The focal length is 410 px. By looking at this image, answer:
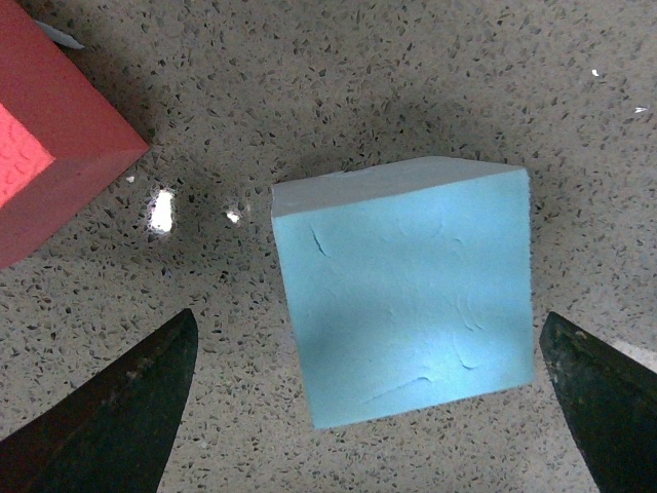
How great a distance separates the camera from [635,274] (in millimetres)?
176

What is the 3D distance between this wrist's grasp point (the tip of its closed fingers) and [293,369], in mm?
72

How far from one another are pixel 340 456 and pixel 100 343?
0.355 ft

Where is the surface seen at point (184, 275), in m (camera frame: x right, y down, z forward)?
(-0.052, 0.008, 0.148)

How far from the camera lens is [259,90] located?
137 mm

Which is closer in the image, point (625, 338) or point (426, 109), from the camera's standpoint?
point (426, 109)

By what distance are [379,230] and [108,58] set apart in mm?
104

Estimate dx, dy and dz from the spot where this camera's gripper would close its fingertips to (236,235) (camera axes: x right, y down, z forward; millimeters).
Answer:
(-43, -24, 45)

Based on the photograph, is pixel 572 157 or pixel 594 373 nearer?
pixel 594 373

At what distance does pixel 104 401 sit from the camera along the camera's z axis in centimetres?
6.8

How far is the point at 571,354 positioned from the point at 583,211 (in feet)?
0.32

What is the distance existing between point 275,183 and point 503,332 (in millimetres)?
87

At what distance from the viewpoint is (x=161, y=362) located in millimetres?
81

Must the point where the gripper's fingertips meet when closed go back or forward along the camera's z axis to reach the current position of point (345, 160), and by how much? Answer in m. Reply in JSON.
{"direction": "forward", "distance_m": 0.044}

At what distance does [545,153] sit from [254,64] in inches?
4.45

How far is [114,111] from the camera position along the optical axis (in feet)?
0.42

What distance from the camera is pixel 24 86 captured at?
85 millimetres

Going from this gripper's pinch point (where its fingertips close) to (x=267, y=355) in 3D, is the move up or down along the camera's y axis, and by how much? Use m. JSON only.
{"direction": "down", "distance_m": 0.022}

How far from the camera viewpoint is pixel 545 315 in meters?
0.17

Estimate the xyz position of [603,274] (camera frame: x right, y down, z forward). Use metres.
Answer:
(0.118, 0.010, 0.174)

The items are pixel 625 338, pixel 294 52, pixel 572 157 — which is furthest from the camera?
pixel 625 338

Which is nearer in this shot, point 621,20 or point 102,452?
point 102,452

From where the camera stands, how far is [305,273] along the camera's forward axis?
3.66 inches

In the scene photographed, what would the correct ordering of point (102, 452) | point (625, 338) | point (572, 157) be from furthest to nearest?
1. point (625, 338)
2. point (572, 157)
3. point (102, 452)

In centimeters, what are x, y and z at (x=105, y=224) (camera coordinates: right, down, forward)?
(-7.6, -1.0, 13.9)

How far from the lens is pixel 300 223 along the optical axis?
0.09m

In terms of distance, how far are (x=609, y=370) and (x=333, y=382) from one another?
2.30 inches
